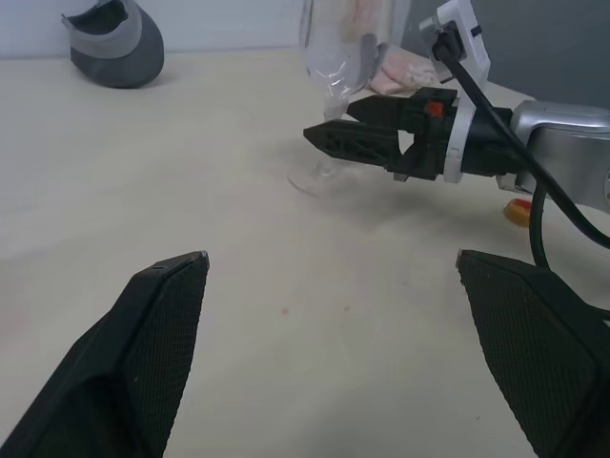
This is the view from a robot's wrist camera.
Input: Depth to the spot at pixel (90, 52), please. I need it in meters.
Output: Its depth is about 0.474m.
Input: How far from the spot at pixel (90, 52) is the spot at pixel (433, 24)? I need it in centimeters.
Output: Looks like 44.3cm.
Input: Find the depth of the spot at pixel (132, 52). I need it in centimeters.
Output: Somewhere near 47.2cm.
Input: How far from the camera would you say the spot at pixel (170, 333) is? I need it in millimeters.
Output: It's about 75mm away.
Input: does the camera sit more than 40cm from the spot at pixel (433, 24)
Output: no
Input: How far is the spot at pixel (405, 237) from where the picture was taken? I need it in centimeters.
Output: Close to 30.3cm.
